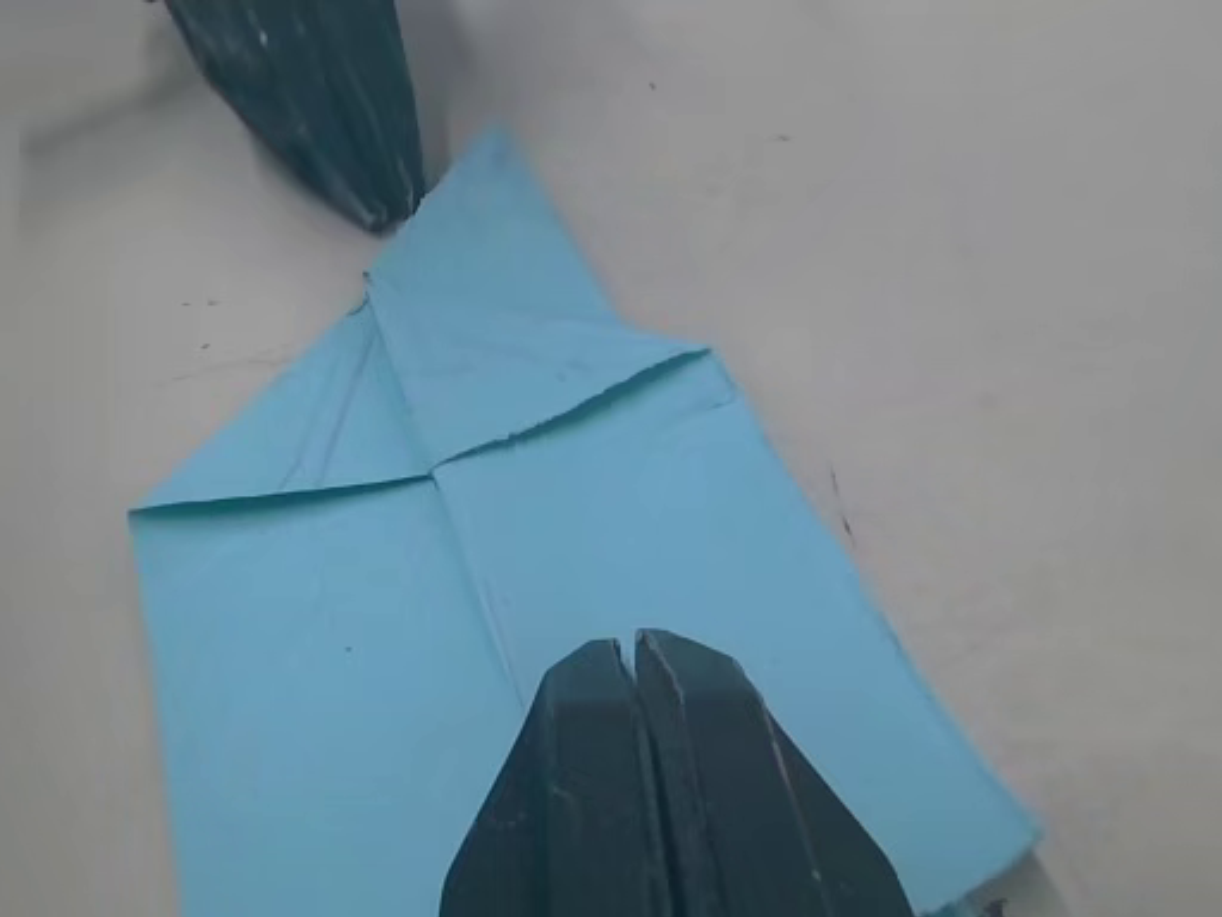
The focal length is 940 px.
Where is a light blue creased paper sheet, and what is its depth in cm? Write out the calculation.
Pixel: (492, 478)
Edges: (184, 905), (795, 487)
Size in the image = √((795 - 184)² + (905 - 487)²) = 740 px
Physical size ≈ 8.8 cm
Distance from the camera = focal length · physical size / size in the image = 940 · 8.8 / 740 = 11.2 cm
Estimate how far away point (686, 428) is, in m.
0.12
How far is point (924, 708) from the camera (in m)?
0.10
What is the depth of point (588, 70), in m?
0.18
